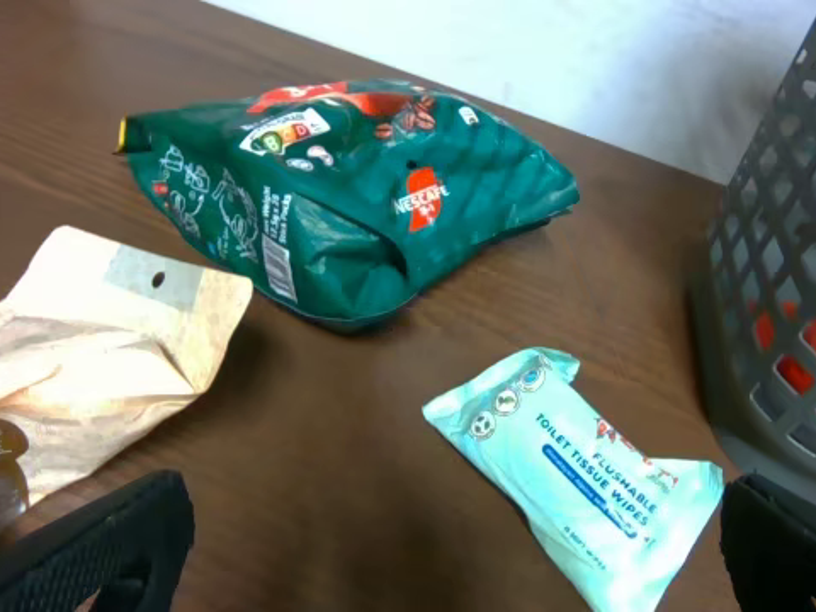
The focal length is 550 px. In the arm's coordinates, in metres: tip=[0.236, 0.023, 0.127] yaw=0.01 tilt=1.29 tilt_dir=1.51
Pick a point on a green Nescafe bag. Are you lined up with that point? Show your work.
Green Nescafe bag: at (339, 186)
Spot straight below the gripper: below the image
Error right in the image ≈ -0.043 m
Error up in the image ≈ 0.196 m
Image right, in the arm's axes = (cos(yaw), sin(yaw)) = (cos(0.01), sin(0.01)) = (1.000, 0.010)
Image up, in the arm's axes = (-sin(yaw), cos(yaw)) = (-0.010, 1.000)
Move = error right * image right + error up * image up = -0.043 * (1.000, 0.010) + 0.196 * (-0.010, 1.000) = (-0.045, 0.196) m
Goal = tip + move = (0.236, 0.023) + (-0.045, 0.196) = (0.191, 0.219) m
Distance to move = sqrt((-0.045)^2 + 0.196^2) = 0.201 m
Lined up (within 0.02 m)? 0.201 >= 0.02, so no
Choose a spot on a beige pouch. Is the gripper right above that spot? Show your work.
Beige pouch: at (55, 374)
Spot straight below the gripper: below the image
Error right in the image ≈ -0.120 m
Error up in the image ≈ 0.076 m
Image right, in the arm's axes = (cos(yaw), sin(yaw)) = (cos(0.01), sin(0.01)) = (1.000, 0.010)
Image up, in the arm's axes = (-sin(yaw), cos(yaw)) = (-0.010, 1.000)
Move = error right * image right + error up * image up = -0.120 * (1.000, 0.010) + 0.076 * (-0.010, 1.000) = (-0.121, 0.075) m
Goal = tip + move = (0.236, 0.023) + (-0.121, 0.075) = (0.115, 0.098) m
Distance to move = sqrt((-0.121)^2 + 0.075^2) = 0.142 m
Lined up (within 0.02 m)? 0.142 >= 0.02, so no
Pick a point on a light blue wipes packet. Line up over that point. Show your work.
Light blue wipes packet: at (617, 507)
Spot straight below the gripper: below the image
Error right in the image ≈ 0.095 m
Error up in the image ≈ 0.061 m
Image right, in the arm's axes = (cos(yaw), sin(yaw)) = (cos(0.01), sin(0.01)) = (1.000, 0.010)
Image up, in the arm's axes = (-sin(yaw), cos(yaw)) = (-0.010, 1.000)
Move = error right * image right + error up * image up = 0.095 * (1.000, 0.010) + 0.061 * (-0.010, 1.000) = (0.094, 0.062) m
Goal = tip + move = (0.236, 0.023) + (0.094, 0.062) = (0.330, 0.085) m
Distance to move = sqrt(0.094^2 + 0.062^2) = 0.113 m
Lined up already (within 0.02 m)? 0.113 >= 0.02, so no
